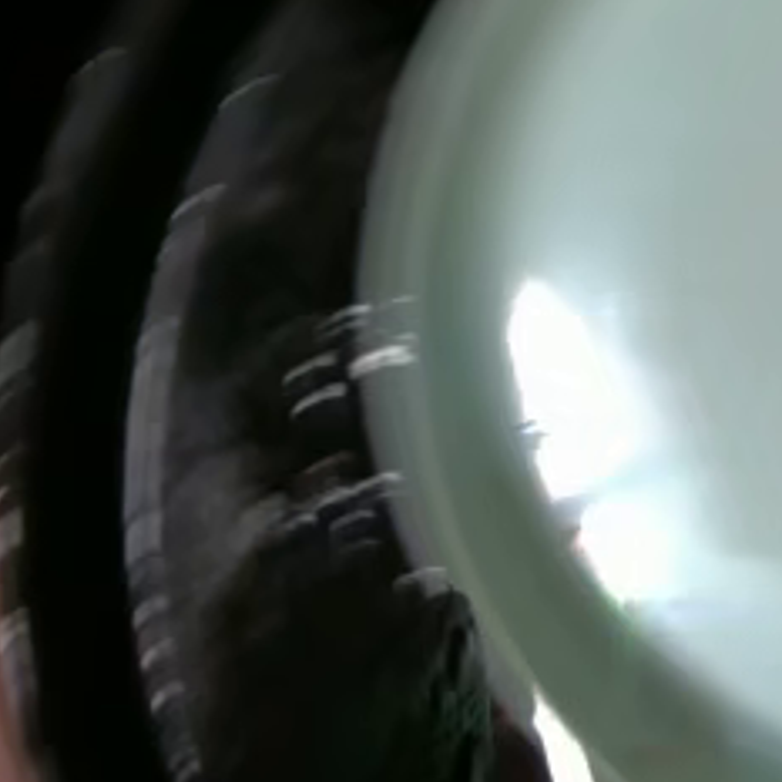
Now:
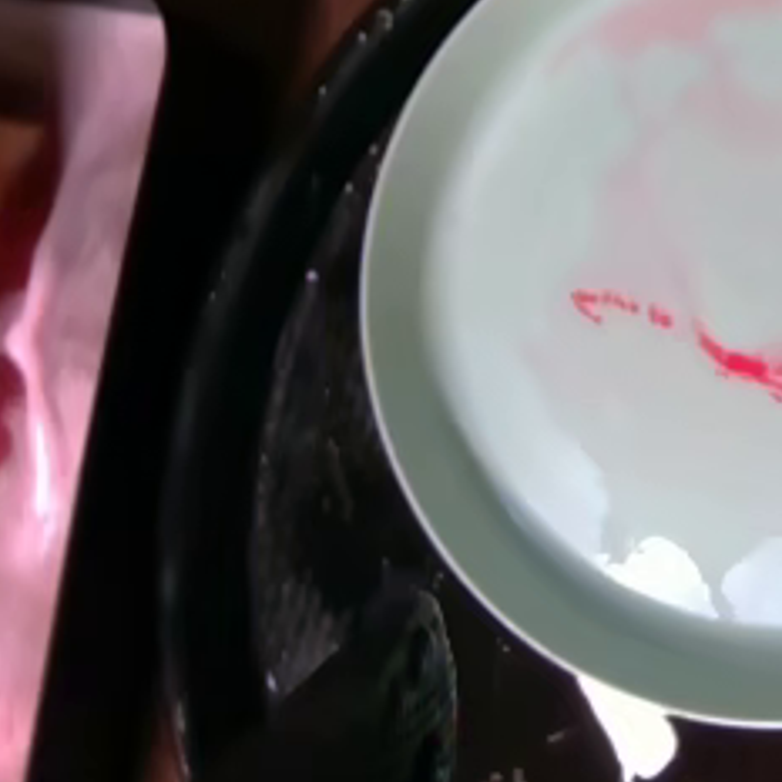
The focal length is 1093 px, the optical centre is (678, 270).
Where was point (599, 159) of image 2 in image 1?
out of view
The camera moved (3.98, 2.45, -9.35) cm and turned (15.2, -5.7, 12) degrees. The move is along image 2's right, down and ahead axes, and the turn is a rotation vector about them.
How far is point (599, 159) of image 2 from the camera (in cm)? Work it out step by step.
Same point in image 1: out of view, so can't triangulate
Depth by eye: about 26.5 cm
